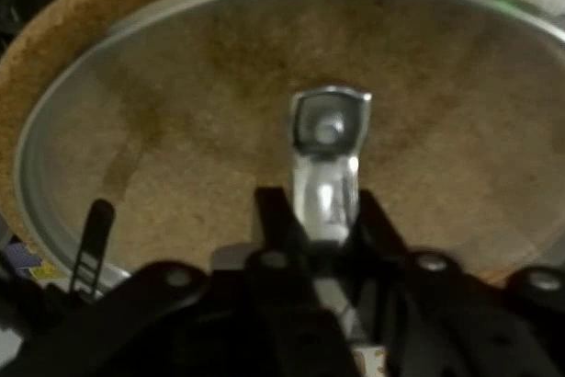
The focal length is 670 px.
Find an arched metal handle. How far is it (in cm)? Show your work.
Position in the image: (331, 129)
Edge pixels: (314, 243), (333, 86)
Size in the image = sqrt((333 - 314)**2 + (243 - 86)**2) = 158 px
Real size ~ 3.6 cm
Depth = focal length * real size / size in the image = 670 * 3.6 / 158 = 15.3 cm
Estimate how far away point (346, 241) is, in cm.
15.1
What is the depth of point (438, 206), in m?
0.202
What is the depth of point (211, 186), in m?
0.202
